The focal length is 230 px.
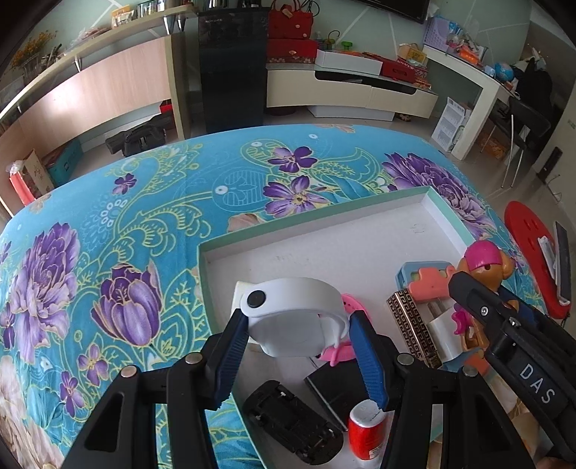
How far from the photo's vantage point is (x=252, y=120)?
116.2 cm

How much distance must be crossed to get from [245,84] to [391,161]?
39.47 inches

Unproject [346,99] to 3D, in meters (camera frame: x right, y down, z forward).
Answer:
(0.351, -0.846, 1.222)

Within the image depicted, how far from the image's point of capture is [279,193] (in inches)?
10.77

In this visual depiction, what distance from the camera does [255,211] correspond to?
0.256 m

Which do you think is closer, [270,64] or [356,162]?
[356,162]

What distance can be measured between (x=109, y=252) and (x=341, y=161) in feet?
1.078

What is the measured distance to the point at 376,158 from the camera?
1.083 ft

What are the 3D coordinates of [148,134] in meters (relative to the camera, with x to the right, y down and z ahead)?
(-0.628, -0.463, 0.836)

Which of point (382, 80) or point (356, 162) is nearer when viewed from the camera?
point (356, 162)

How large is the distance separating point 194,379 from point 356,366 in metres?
0.118

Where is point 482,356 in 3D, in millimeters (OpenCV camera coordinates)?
(187, 113, 138)

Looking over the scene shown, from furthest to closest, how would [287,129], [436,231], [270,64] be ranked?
[270,64]
[287,129]
[436,231]

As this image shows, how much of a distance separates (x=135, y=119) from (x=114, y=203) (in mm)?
1424

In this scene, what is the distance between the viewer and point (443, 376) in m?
0.060

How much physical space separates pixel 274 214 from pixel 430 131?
6.532 ft

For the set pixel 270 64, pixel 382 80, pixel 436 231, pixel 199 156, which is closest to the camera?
pixel 436 231

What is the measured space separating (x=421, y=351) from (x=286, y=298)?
0.455 ft

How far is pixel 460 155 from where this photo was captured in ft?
4.306

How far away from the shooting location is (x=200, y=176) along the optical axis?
0.924 ft

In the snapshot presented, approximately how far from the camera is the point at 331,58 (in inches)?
40.88

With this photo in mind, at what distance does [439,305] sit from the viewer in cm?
17.9

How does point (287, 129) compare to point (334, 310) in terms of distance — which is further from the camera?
point (287, 129)
